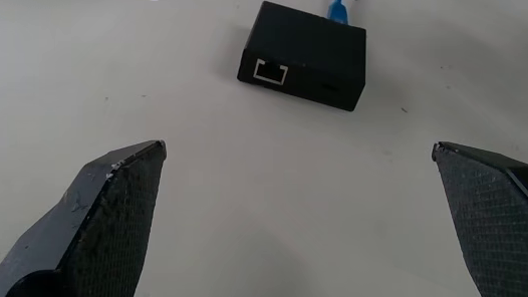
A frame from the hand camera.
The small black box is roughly 5 centimeters across.
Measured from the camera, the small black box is 17 centimeters away.
